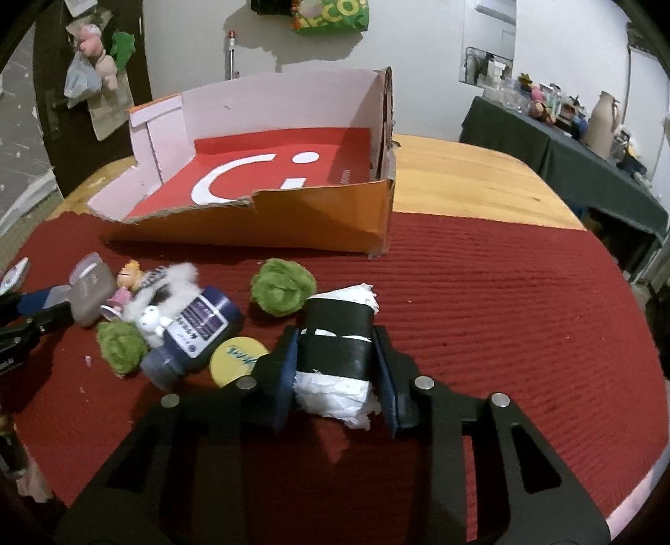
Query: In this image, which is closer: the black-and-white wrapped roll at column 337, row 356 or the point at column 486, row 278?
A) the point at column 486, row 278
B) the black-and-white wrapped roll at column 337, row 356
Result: B
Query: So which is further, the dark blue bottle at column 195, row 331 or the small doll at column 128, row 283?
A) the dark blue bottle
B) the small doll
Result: B
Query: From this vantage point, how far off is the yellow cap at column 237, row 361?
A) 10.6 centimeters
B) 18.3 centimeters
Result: A
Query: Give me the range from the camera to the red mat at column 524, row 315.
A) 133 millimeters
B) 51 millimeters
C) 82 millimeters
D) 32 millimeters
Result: A
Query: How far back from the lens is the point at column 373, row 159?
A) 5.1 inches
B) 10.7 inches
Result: B
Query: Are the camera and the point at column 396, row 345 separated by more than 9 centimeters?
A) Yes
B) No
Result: A
